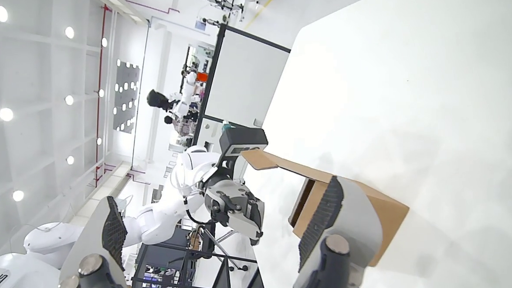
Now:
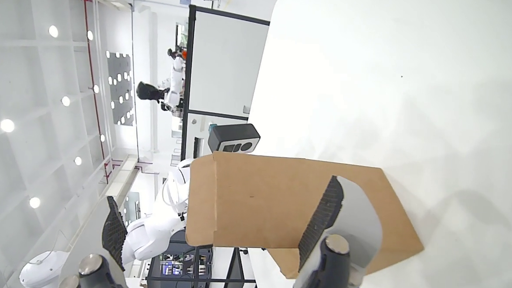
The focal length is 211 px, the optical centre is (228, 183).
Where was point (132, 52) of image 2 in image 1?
[142, 64]
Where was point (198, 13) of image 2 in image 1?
[227, 31]
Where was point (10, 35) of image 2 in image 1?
[27, 29]
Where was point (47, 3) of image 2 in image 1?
[69, 5]
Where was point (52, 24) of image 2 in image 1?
[70, 25]
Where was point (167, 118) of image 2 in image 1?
[167, 131]
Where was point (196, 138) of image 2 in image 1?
[207, 142]
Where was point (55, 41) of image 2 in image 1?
[70, 42]
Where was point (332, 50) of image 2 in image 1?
[352, 64]
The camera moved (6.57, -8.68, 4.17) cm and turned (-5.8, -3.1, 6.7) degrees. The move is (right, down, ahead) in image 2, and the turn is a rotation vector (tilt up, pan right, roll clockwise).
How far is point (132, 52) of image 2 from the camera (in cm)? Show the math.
Match in image 1: (142, 64)
Lens distortion: small
Corrected for the turn = (142, 64) rotated by (5.8, 3.1, -6.7) degrees = (135, 48)
Parallax in y = 48 - 52 = -4 px, too small to triangulate
Depth by eye ≈ 513.9 cm
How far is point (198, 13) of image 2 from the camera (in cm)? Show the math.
Match in image 1: (227, 31)
Lens distortion: too large to triangulate
Depth by eye ≈ 71.4 cm
